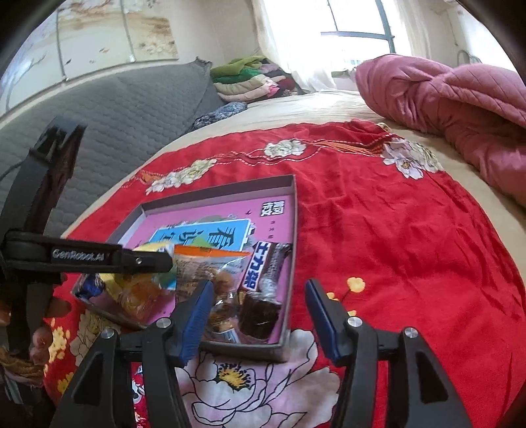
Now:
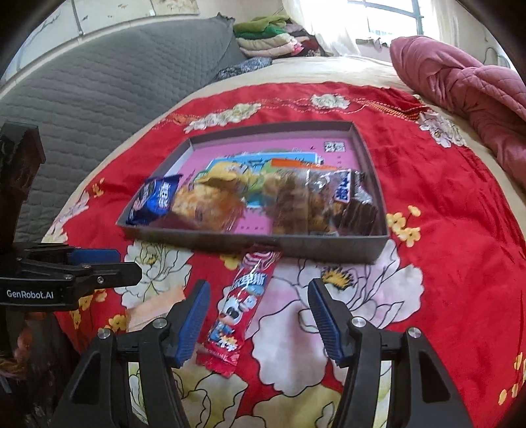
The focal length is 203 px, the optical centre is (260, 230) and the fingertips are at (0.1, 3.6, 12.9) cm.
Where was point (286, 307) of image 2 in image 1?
[183, 396]
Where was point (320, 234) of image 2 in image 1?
[210, 333]
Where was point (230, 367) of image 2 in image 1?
out of view
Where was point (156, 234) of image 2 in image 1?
[96, 309]
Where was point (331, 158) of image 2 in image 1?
[265, 224]
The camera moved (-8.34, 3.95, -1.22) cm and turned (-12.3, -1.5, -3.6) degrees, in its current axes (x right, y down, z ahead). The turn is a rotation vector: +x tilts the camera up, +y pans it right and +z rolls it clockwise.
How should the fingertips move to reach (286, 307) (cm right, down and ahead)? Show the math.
Same point in image 1: (183, 396)
Lens distortion: too large to triangulate
Depth by eye ≈ 14.6 cm
Right of the camera ≈ 2.0 cm
Down from the camera ≈ 5.9 cm
From the fingertips = (right, down, depth) − fingertips = (2.0, 5.9, 14.6) − (0.1, 3.6, 12.9) = (1.9, 2.3, 1.7) cm
Would closing now pinch that exact spot? no
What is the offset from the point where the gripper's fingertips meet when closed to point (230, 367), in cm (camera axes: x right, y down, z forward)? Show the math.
Same point in image 1: out of view, so can't triangulate
Depth by eye ≈ 11.2 cm
Right of the camera ≈ -2.0 cm
Down from the camera ≈ 9.2 cm
From the fingertips = (right, down, depth) − fingertips = (-2.0, 9.2, 11.2) − (0.1, 3.6, 12.9) = (-2.1, 5.6, -1.7) cm
Would closing now pinch that exact spot? no
